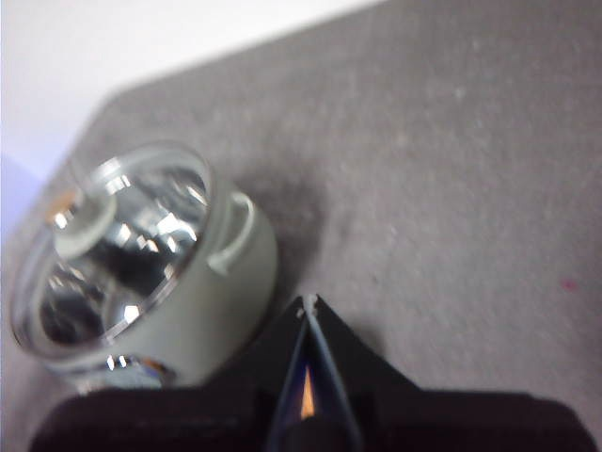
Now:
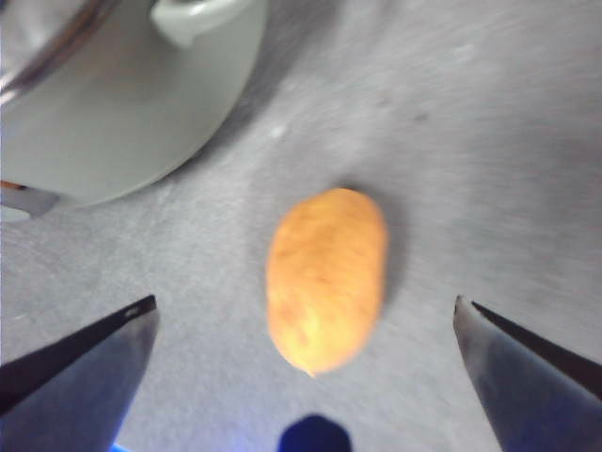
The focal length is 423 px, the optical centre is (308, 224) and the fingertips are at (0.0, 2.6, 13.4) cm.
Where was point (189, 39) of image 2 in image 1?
[225, 270]
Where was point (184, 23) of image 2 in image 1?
[222, 263]
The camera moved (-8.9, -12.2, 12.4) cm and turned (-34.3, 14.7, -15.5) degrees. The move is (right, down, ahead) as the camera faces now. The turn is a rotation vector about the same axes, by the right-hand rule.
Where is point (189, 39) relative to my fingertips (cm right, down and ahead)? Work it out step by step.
Match in image 1: (225, 270)
Lens distortion: small
With the camera's turn undone = (225, 270) rotated by (34.3, -14.7, 15.5) degrees = (107, -60)
Shift in y = -60 − 39 = -99 px
Pixels from centre = -60 − 224 = -284 px
Depth = (focal length × move down − pixels from centre × move ahead) / shift = (423 × (-12.2) − (-284) × 12.4) / (-99) = (-5160.6 − (-3521.6)) / (-99) = -1639 / (-99) = 16.6 cm
Right of the camera = (x − centre x) × depth / focal length = (189 − 308) × 16.6 / 423 = -4.7 cm
Down from the camera = (y − centre y) × depth / focal length = (39 − 224) × 16.6 / 423 = -7.3 cm
Offset = (right, down, depth) − fingertips = (-4.7, -7.3, 16.6) − (0.0, 2.6, 13.4) = (-4.7, -9.9, 3.2) cm
Would the fingertips close on that exact spot? no
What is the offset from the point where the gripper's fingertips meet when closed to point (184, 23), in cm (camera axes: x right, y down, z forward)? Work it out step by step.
Match in image 1: (222, 263)
Lens distortion: small
With the camera's turn undone = (222, 263) rotated by (34.3, -14.7, 15.5) degrees = (103, -72)
Shift in y = -72 − 23 = -95 px
Pixels from centre = -72 − 224 = -296 px
Depth = (focal length × move down − pixels from centre × move ahead) / shift = (423 × (-12.2) − (-296) × 12.4) / (-95) = (-5160.6 − (-3670.4)) / (-95) = -1490.2 / (-95) = 15.7 cm
Right of the camera = (x − centre x) × depth / focal length = (184 − 308) × 15.7 / 423 = -4.6 cm
Down from the camera = (y − centre y) × depth / focal length = (23 − 224) × 15.7 / 423 = -7.5 cm
Offset = (right, down, depth) − fingertips = (-4.6, -7.5, 15.7) − (0.0, 2.6, 13.4) = (-4.6, -10.1, 2.3) cm
Would the fingertips close on that exact spot? no
